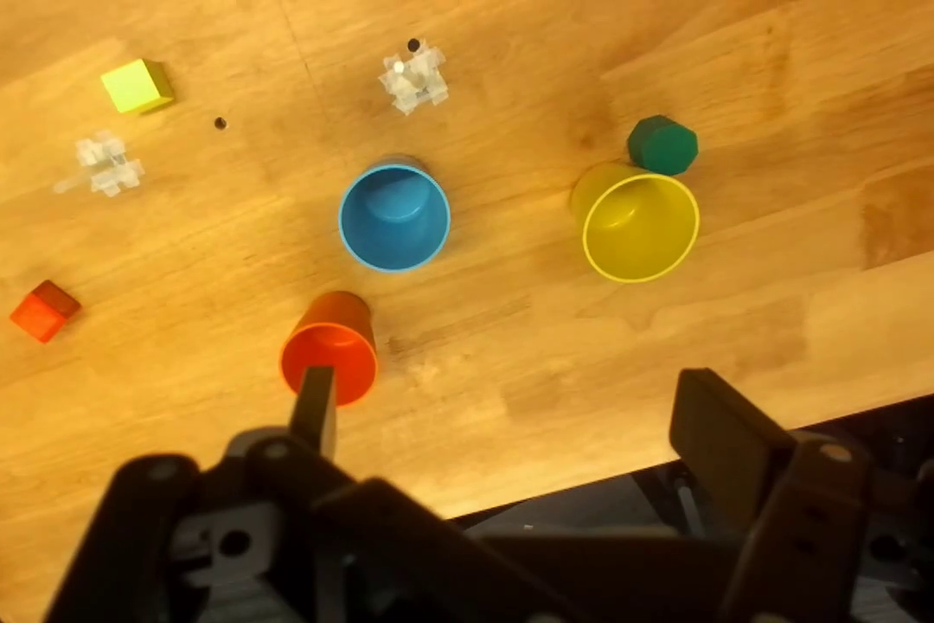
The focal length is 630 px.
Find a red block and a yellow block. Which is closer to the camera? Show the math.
Red block: at (47, 308), depth ≈ 54.2 cm
Yellow block: at (136, 83), depth ≈ 45.8 cm
Comparison: 45.8 < 54.2
Closer: yellow block
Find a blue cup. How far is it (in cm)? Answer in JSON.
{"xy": [393, 210], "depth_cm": 51.8}
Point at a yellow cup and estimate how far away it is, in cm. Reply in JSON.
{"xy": [636, 210], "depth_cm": 50.8}
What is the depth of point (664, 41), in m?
0.459
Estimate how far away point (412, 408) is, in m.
0.609
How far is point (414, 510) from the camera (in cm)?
9.2
